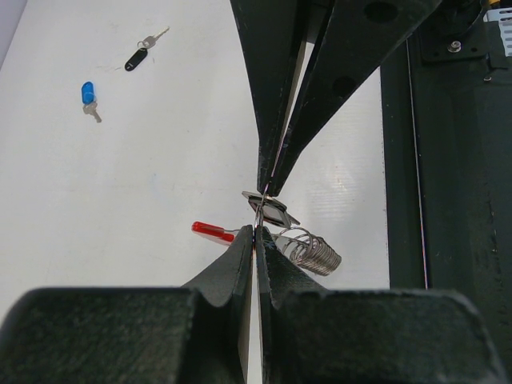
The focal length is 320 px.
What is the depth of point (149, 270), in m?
0.39
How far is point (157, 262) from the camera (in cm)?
39.3
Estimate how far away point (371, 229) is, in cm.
33.9
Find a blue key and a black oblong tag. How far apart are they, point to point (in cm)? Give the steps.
Blue key: at (88, 88), depth ~ 52.0 cm
Black oblong tag: at (141, 54), depth ~ 51.5 cm
Offset across the image ~ 10.6 cm
Depth offset = 52.0 - 51.5 = 0.5 cm
Total distance = sqrt(offset across the image**2 + depth offset**2) = sqrt(10.6**2 + 0.5**2) = 10.6 cm
